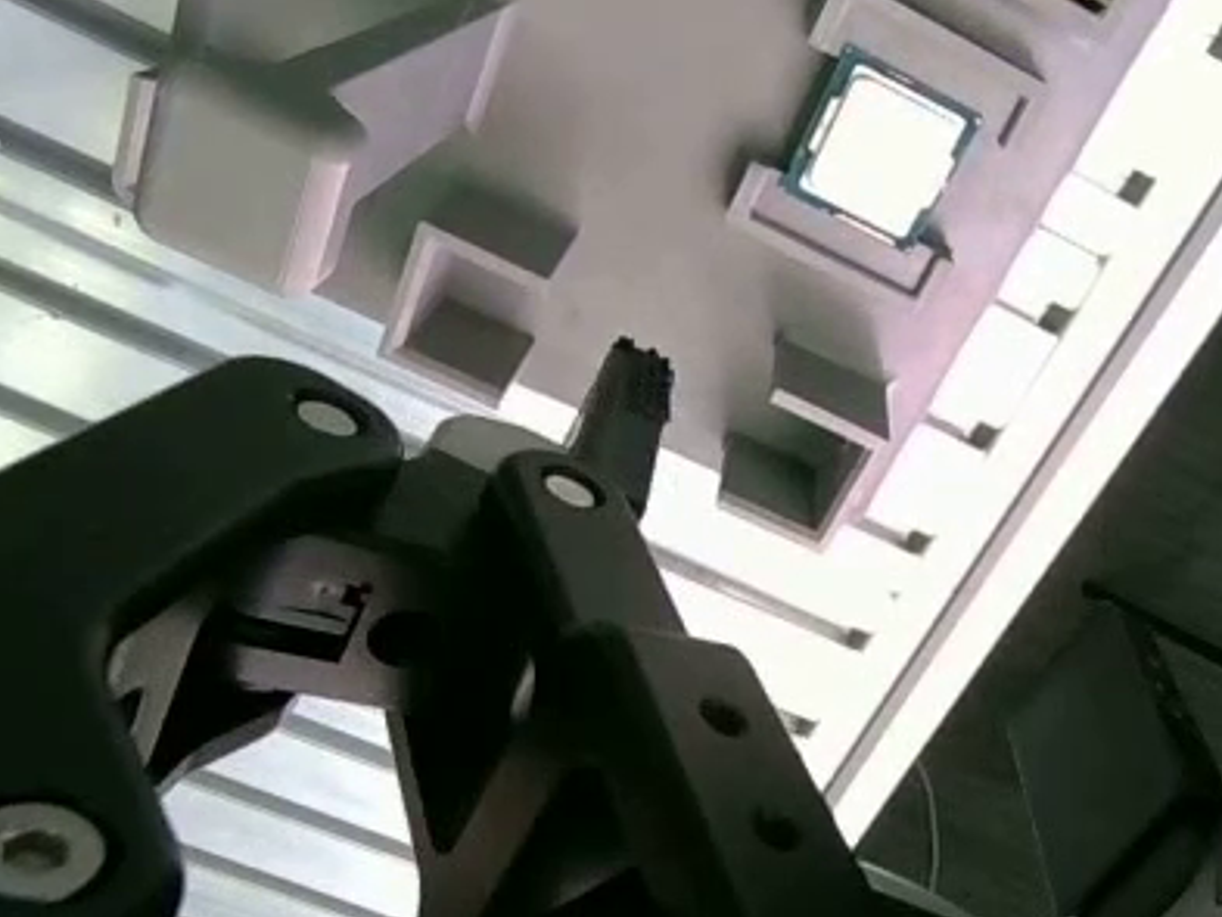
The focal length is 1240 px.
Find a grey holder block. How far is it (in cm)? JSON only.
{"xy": [489, 337], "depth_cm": 33.4}
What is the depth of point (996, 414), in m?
0.361
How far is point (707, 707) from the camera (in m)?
0.091
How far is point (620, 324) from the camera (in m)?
0.344
